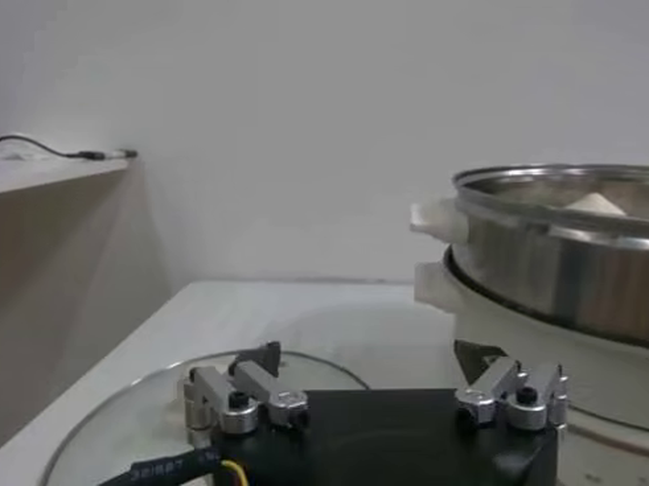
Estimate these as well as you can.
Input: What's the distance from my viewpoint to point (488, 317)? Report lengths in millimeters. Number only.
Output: 305
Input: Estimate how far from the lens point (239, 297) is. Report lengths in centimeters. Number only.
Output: 69.4
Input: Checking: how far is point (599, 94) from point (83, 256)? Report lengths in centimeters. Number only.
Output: 90.0
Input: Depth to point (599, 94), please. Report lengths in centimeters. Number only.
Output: 60.5
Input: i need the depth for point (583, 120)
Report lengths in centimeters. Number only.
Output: 61.9
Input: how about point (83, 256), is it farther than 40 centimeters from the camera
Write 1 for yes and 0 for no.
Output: 1
